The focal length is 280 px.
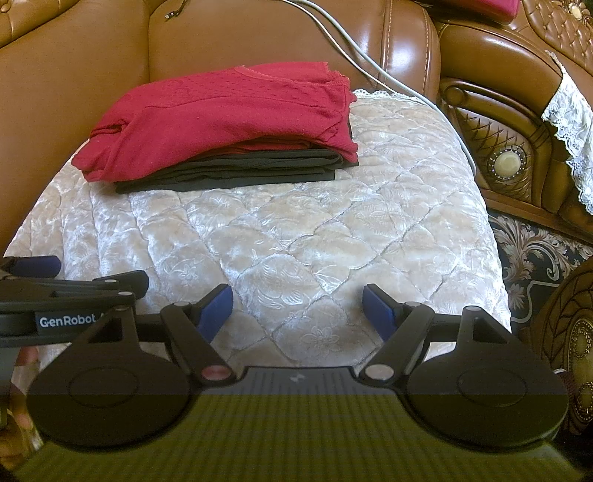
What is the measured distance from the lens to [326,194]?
20.6 centimetres

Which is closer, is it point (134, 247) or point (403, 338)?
point (403, 338)

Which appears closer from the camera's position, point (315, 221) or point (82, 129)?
point (315, 221)

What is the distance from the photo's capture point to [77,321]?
0.282 feet

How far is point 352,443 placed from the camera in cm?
3.9

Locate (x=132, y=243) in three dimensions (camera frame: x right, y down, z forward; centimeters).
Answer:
(-12.7, 0.1, 18.0)

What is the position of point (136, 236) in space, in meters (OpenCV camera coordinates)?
(-0.125, -0.004, 0.184)

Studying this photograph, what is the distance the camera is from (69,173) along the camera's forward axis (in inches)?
10.15

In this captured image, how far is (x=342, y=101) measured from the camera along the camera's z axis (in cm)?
21.5

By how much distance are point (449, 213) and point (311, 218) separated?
107 millimetres

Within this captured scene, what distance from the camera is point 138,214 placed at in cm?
19.7

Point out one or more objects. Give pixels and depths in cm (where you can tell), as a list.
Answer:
- floral carpet [537, 252]: 60.3 cm
- carved armchair [500, 122]: 49.8 cm
- lace cloth [571, 125]

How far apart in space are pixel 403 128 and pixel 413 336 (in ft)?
0.868

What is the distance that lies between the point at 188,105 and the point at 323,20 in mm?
264

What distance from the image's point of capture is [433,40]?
288 millimetres

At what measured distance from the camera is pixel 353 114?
0.298 metres

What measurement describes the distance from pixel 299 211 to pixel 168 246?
0.096 metres

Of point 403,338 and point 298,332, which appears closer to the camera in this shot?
point 403,338
